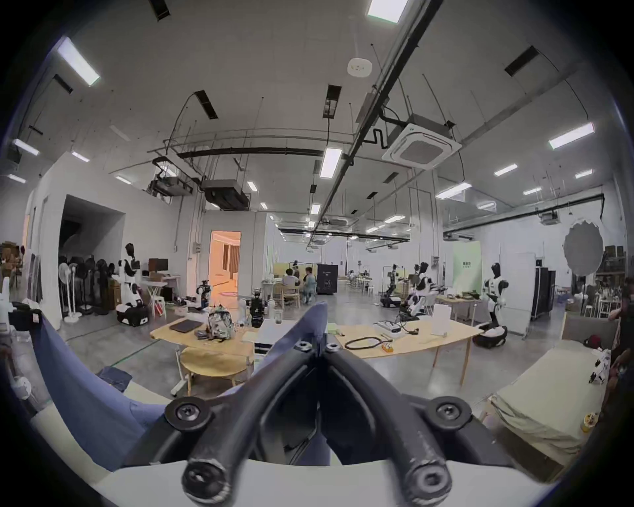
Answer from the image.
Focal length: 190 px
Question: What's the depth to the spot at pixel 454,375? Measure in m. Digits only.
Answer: 1.70

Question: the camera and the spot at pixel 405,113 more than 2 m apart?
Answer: Yes

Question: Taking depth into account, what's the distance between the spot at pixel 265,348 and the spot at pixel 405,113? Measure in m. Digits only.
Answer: 5.43

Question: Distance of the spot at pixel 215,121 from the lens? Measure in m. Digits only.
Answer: 4.02

